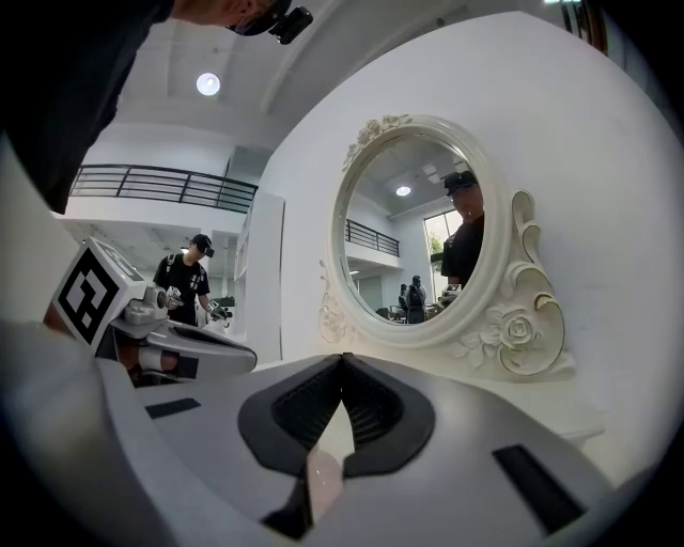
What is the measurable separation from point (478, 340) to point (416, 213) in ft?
1.00

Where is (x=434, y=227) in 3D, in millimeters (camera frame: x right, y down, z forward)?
(202, -107, 322)

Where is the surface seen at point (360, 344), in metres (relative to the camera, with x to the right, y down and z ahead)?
(0.050, 0.198, 0.440)

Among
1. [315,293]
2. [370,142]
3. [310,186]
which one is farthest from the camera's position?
[310,186]

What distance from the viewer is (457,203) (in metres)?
0.28

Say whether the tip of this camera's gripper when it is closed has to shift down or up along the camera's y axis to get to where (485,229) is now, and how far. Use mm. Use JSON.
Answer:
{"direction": "up", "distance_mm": 133}

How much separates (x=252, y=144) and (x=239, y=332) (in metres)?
4.52

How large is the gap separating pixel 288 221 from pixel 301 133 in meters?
0.99

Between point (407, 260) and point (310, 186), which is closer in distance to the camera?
point (407, 260)

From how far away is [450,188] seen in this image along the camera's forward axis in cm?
28.9

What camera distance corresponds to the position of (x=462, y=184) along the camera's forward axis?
0.26 m

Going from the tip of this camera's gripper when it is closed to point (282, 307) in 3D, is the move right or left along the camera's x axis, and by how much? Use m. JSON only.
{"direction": "left", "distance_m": 0.404}

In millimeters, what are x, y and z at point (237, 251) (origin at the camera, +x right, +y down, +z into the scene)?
(-1154, -261, 1580)

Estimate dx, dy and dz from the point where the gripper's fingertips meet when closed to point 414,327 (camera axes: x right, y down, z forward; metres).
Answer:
(0.158, 0.058, 0.212)

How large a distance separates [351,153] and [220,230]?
121.45 inches

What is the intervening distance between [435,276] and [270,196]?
1341 millimetres

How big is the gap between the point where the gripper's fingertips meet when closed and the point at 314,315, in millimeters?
598

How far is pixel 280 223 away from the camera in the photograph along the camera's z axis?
3.945ft

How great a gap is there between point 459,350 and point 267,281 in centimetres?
112.4

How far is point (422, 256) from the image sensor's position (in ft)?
1.12

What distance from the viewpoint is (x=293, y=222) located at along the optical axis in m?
1.02

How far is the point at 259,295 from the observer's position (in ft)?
3.37

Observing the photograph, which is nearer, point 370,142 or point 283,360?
point 370,142

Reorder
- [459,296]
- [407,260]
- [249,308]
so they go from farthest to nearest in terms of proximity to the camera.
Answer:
[249,308] > [407,260] > [459,296]

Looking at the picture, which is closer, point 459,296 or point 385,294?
point 459,296

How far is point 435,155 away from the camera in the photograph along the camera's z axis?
0.31m

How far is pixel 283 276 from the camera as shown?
1.08 metres
